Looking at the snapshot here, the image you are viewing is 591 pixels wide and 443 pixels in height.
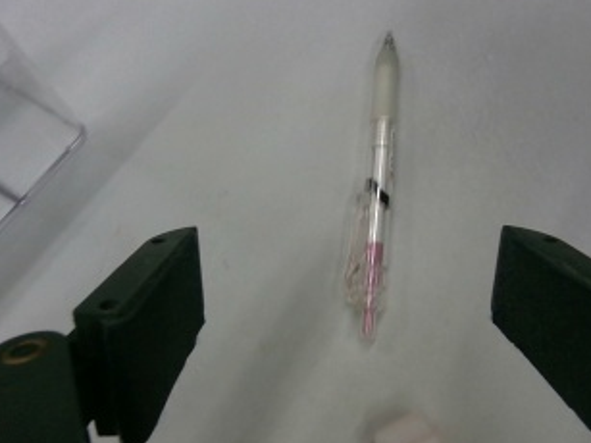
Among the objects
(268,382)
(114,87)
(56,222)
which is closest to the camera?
(268,382)

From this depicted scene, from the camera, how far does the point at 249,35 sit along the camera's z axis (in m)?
0.22

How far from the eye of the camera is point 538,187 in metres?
0.19

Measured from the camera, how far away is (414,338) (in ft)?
0.54

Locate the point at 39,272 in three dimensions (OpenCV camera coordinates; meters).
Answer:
(-0.103, 0.021, 0.173)

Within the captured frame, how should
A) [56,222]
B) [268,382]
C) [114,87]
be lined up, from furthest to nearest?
[114,87] > [56,222] > [268,382]

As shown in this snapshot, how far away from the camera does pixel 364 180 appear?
0.19 meters

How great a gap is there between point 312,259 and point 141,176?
84 mm

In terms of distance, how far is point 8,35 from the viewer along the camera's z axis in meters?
0.21

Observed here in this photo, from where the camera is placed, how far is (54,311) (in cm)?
16.7

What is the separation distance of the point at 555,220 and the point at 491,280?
0.04 meters

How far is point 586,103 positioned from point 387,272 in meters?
0.14

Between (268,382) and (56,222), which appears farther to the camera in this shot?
(56,222)

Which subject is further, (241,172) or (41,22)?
(41,22)

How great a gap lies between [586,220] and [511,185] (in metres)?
0.04

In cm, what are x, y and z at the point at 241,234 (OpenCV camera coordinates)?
(-2.3, 0.5, 17.9)

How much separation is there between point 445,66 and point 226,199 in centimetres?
13.1

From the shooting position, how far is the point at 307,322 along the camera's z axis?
16.6cm

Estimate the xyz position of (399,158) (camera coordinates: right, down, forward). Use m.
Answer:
(0.049, -0.029, 0.192)

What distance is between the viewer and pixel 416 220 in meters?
0.18

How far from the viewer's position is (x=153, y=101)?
0.661 feet

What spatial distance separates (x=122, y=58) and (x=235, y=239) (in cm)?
11.2
